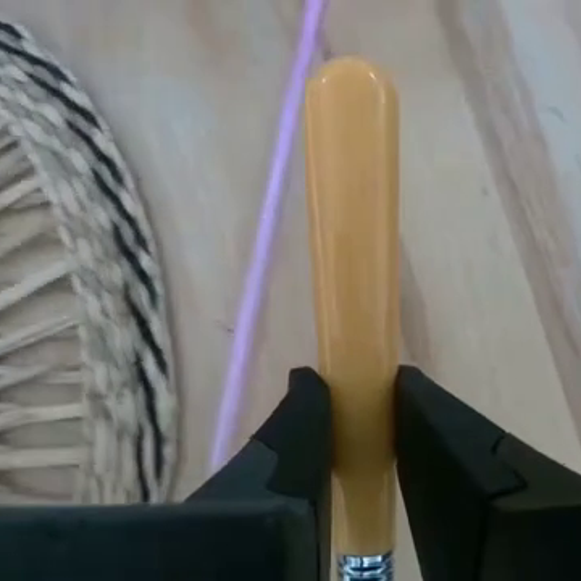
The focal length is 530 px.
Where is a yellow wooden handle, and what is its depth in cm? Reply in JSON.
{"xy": [349, 97], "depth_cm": 9.2}
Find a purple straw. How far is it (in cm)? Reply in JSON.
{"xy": [228, 420], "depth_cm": 17.6}
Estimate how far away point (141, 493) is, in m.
0.168
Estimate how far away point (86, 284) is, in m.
0.181
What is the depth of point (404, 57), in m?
0.196
